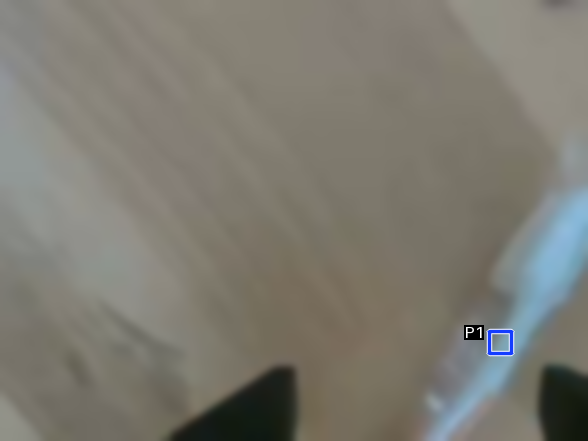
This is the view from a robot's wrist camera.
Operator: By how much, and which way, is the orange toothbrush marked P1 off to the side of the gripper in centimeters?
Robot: 2.3 cm to the right
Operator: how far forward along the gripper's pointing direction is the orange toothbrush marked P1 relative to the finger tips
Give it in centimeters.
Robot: 2.9 cm
